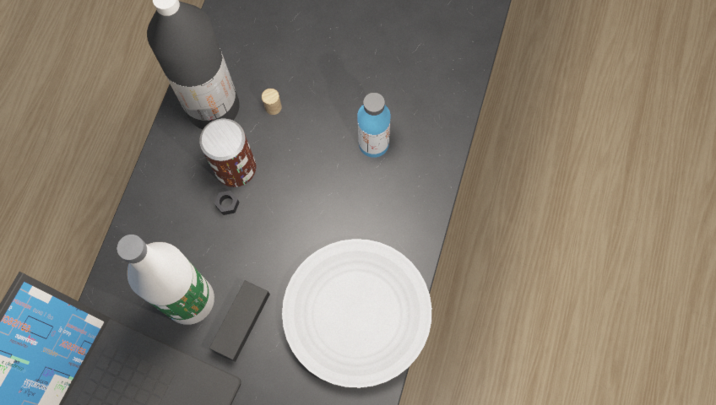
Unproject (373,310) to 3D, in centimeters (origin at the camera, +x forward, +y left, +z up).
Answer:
(115.6, -2.3, -16.1)

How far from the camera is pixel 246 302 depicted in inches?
44.98

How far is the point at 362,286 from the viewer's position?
1168 millimetres

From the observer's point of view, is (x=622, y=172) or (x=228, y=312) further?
(x=622, y=172)

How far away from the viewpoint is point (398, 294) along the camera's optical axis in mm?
1161

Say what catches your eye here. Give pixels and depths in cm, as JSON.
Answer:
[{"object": "block", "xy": [240, 321], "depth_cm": 113.4}, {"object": "cylinder", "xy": [271, 101], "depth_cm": 122.5}]

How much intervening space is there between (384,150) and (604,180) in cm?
96.4

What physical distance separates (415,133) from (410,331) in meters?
0.32

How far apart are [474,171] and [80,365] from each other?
3.842 feet

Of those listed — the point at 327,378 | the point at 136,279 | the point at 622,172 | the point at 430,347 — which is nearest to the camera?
the point at 136,279

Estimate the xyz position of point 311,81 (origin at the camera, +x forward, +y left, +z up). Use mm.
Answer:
(1282, 76, 200)

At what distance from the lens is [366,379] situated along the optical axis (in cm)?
111.0

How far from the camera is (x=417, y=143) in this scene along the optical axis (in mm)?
1244

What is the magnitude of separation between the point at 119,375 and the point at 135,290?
209 mm

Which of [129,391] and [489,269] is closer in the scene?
[129,391]

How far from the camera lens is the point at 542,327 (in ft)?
6.15

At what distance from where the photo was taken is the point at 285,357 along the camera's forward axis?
1.14 metres

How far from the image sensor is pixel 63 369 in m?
1.09
